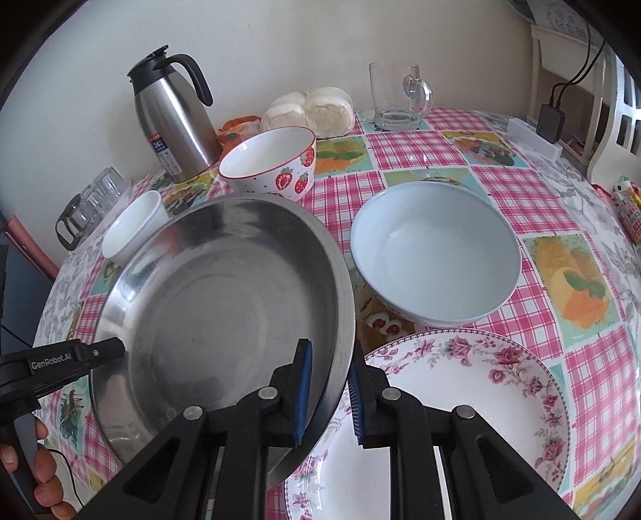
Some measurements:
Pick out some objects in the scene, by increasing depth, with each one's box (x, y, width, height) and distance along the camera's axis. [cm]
1. small white bowl: [351, 182, 171, 145]; 16.7 cm
2. strawberry print bowl: [219, 126, 97, 75]; 27.8 cm
3. small white bowl: [102, 190, 68, 77]; 28.1 cm
4. clear glass mug: [369, 62, 64, 69]; 28.9 cm
5. white bread loaf: [260, 87, 95, 51]; 30.2 cm

